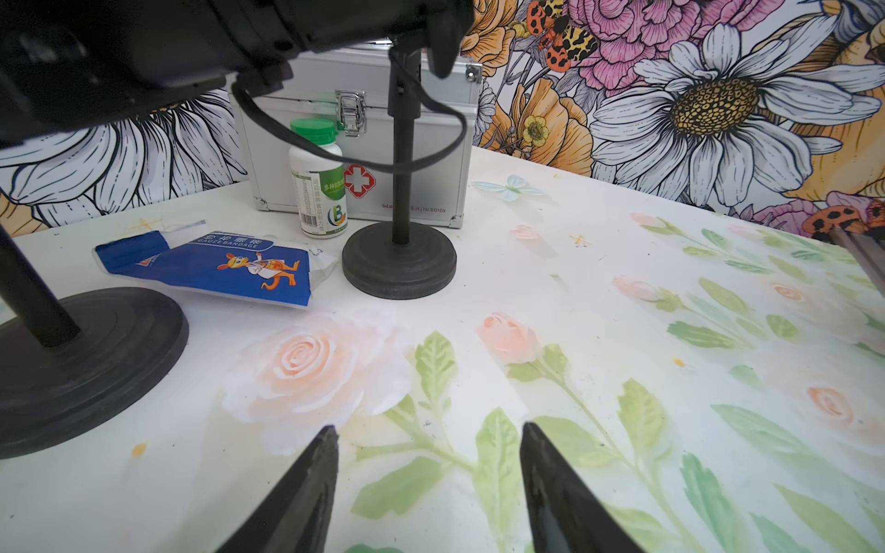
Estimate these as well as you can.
Alignment to the white plastic bottle @ (318,175), two components please: lateral and vertical. I need it in cm. left 11.3 cm, then up 2.6 cm
The case @ (336,89) is on the left or the right of the end effector? left
gripper pushed 50 cm where it points... still short of the case @ (336,89)? no
To line the tool tip up with the case @ (336,89), do you move up or down in the image? up
how much further does the gripper need to advance to be level with the white plastic bottle @ (318,175)
I need it in cm. 24.9 cm
